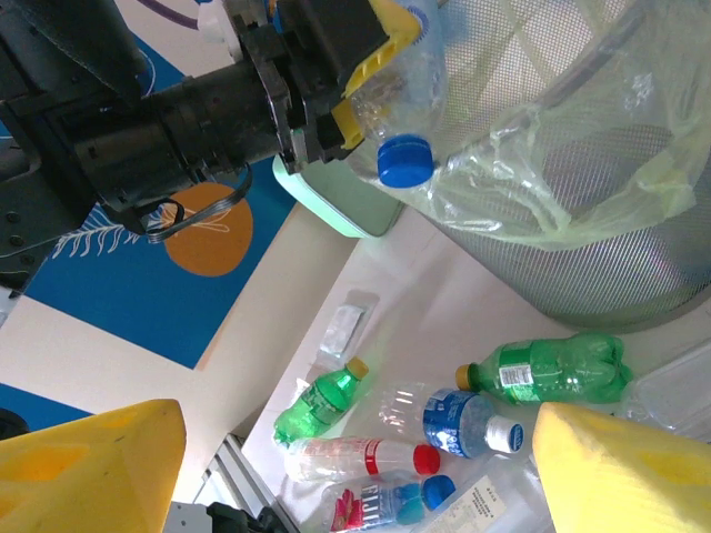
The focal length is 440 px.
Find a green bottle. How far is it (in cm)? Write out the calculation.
Pixel: (576, 369)
Opposite edges: (458, 368), (629, 368)
Size in the image = 629 - 458 = 171 px
Physical size ≈ 15.9 cm
Distance from the camera = focal length * physical size / size in the image = 440 * 15.9 / 171 = 40.9 cm
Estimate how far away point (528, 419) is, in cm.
41.9
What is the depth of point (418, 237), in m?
0.719
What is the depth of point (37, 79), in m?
0.199
